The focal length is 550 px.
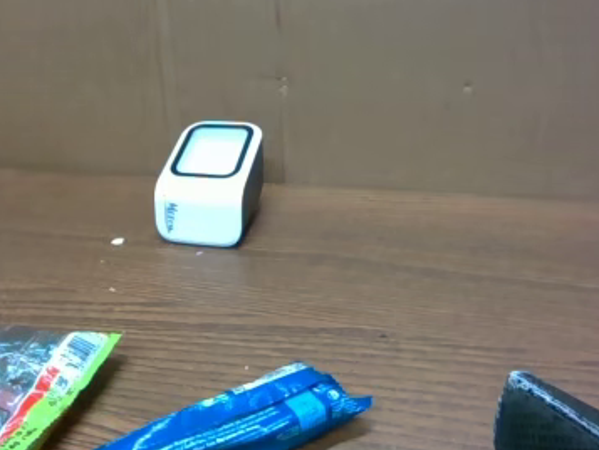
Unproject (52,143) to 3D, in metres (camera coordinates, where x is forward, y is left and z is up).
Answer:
(0.717, 0.343, 0.113)

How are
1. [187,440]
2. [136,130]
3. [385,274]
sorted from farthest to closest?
[136,130], [385,274], [187,440]

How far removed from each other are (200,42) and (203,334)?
1.186ft

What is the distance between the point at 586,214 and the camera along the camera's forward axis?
574 mm

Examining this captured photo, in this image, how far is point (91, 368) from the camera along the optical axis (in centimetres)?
33.9

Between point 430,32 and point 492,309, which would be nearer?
point 492,309

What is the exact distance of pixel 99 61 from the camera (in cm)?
65.0

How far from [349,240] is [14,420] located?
1.075 ft

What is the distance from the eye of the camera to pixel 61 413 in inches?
12.32

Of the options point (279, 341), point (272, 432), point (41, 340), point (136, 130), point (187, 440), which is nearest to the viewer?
point (187, 440)

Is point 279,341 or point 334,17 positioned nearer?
point 279,341

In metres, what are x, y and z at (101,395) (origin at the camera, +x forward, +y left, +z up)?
(0.353, 0.132, -0.113)

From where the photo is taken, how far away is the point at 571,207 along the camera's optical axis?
1.924 ft

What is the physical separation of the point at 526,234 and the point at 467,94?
155mm

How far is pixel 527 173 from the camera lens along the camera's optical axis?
60.6 cm

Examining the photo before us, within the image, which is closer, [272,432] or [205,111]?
[272,432]

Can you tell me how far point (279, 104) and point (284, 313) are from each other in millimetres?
286

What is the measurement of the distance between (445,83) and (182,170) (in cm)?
28.8

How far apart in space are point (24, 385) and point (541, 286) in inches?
15.38

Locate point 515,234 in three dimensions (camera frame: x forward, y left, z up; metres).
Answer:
(0.538, -0.200, -0.008)

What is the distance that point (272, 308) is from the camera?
0.439 meters

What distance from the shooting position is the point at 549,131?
583 millimetres

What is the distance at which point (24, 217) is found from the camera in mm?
594
